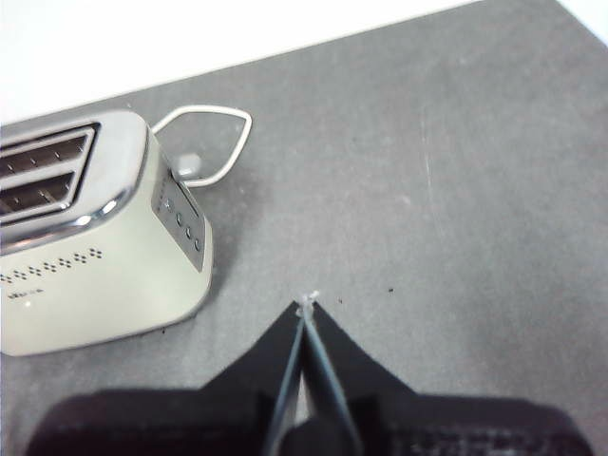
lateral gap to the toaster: Left: 164 mm
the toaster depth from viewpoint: 345 mm
